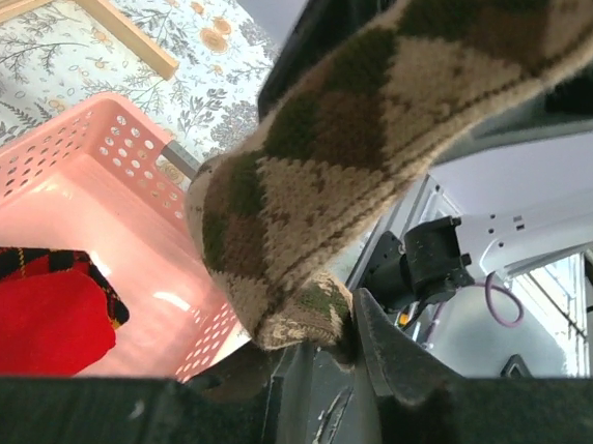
Of the basket at (x=34, y=170) and the spot at pixel (x=551, y=430), the camera is closer to the spot at pixel (x=551, y=430).
Seen from the camera, the spot at pixel (x=207, y=233) lies at a depth of 109 millimetres.
Comparing the spot at pixel (x=259, y=289) with the spot at pixel (x=203, y=6), the nearer to the camera is the spot at pixel (x=259, y=289).
